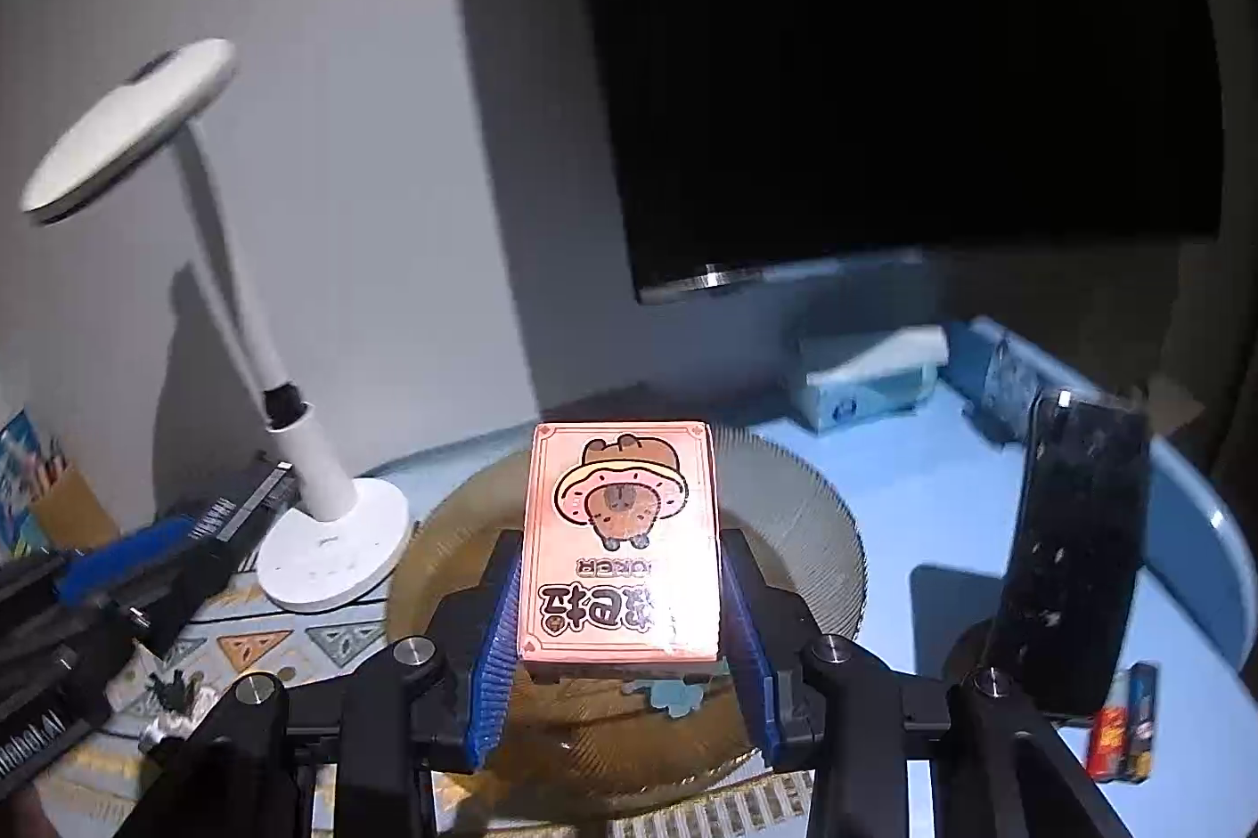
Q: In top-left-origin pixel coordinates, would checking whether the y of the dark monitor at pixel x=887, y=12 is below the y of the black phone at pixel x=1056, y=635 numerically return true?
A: yes
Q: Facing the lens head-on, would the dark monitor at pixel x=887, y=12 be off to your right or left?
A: left
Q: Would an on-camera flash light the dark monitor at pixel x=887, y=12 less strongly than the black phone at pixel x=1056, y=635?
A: yes
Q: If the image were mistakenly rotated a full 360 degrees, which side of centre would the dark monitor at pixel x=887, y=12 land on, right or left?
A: right
